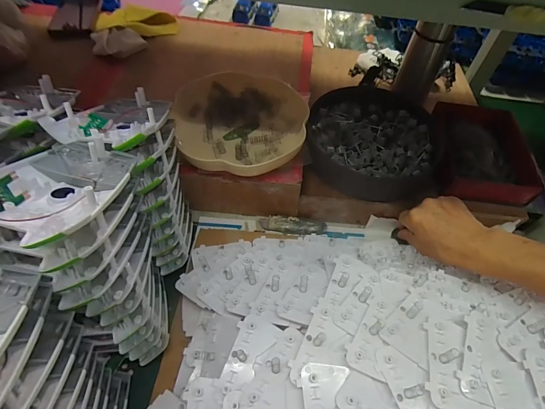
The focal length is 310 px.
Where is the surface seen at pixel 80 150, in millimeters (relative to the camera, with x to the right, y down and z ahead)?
(-171, -49, 296)

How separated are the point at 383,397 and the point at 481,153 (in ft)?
1.23

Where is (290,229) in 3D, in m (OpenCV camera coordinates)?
(0.029, 0.039, 0.479)

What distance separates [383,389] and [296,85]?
0.49 m

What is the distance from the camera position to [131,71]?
579 millimetres

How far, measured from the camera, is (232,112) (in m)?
0.49

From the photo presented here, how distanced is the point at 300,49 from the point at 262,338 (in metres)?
0.56

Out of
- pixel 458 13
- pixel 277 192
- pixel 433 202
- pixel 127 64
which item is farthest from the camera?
pixel 127 64

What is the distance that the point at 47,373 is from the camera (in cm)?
23.1

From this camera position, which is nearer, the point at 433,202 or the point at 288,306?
the point at 288,306

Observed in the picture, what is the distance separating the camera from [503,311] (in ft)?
1.03

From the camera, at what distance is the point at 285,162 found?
1.423 ft

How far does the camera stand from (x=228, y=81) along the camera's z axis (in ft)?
1.68

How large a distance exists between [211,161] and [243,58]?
30.3 cm

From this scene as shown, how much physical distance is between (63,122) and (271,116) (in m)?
0.27

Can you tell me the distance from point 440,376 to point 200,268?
0.30m

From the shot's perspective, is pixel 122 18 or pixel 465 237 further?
pixel 122 18

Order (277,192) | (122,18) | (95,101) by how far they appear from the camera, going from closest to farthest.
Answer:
(277,192) < (95,101) < (122,18)

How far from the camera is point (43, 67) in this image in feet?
1.89

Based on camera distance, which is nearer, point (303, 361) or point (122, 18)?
point (303, 361)

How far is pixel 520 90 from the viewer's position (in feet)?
2.38

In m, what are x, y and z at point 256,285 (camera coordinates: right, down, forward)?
(-0.017, 0.098, 0.376)

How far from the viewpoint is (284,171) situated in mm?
441
